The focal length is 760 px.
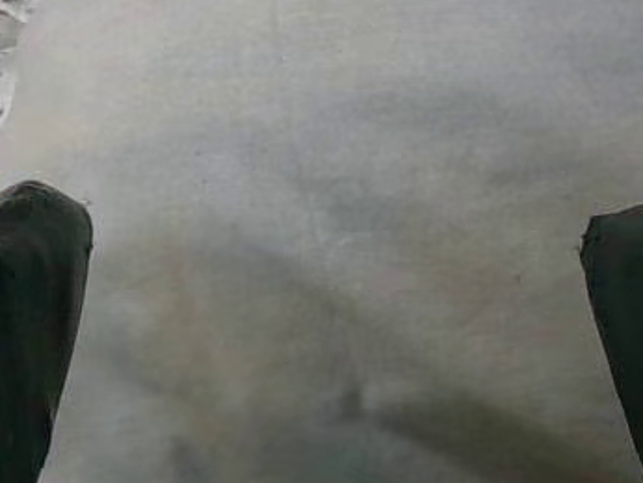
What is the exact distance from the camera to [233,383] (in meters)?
0.134

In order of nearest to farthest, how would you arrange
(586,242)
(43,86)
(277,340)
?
(586,242), (277,340), (43,86)

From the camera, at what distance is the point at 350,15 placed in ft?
0.422

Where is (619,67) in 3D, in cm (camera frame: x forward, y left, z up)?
(11.7, -4.5, 2.6)

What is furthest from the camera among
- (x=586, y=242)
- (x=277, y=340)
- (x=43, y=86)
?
(x=43, y=86)

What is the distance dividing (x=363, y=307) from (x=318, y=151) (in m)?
0.026

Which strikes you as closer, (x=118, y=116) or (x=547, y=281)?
(x=547, y=281)

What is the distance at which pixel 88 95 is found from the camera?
0.491 ft

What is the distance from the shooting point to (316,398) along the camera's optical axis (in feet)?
0.432

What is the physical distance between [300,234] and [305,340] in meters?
0.018

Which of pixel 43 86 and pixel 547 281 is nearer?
pixel 547 281

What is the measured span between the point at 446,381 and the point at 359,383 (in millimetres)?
14

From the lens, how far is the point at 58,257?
88 mm

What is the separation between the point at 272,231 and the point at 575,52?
55 millimetres

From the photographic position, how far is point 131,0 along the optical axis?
15.8cm

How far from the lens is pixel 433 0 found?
125mm

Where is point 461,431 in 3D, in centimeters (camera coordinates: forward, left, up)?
(13.0, -2.3, -3.1)

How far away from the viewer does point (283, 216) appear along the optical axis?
12.6cm

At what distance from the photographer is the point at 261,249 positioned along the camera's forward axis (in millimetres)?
127

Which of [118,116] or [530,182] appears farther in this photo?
[118,116]

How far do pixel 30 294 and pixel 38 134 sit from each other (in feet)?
0.295

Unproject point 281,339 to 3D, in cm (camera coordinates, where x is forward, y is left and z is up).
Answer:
(12.9, 0.7, -1.6)

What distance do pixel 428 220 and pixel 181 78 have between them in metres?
0.053
